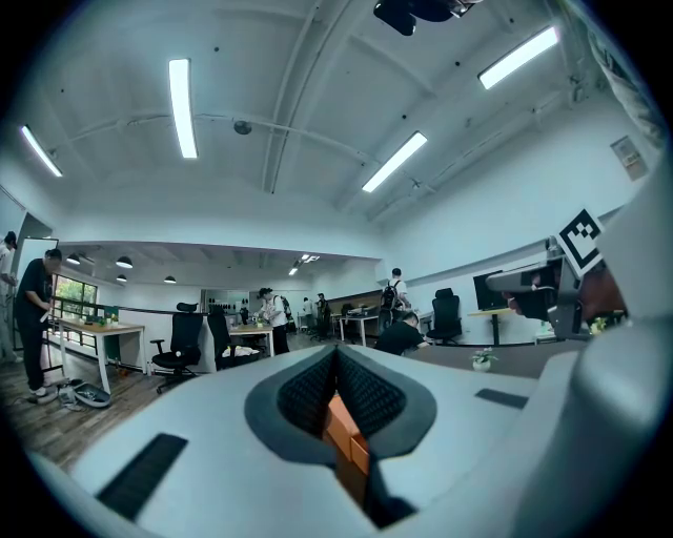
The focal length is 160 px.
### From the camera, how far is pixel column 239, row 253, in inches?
181.2 in

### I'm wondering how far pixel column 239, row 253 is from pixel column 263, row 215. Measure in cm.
256.5 cm

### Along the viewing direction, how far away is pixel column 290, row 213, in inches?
119.9 in

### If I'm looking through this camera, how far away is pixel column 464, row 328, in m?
2.293 m

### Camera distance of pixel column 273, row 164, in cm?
240.2 cm

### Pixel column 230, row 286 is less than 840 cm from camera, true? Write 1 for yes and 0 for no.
1

